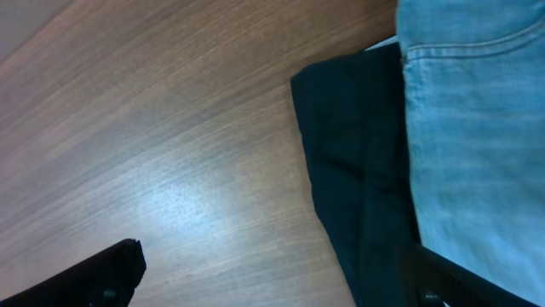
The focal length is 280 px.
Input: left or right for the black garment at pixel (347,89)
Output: right
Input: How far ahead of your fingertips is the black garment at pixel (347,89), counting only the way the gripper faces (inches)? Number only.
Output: 5.8
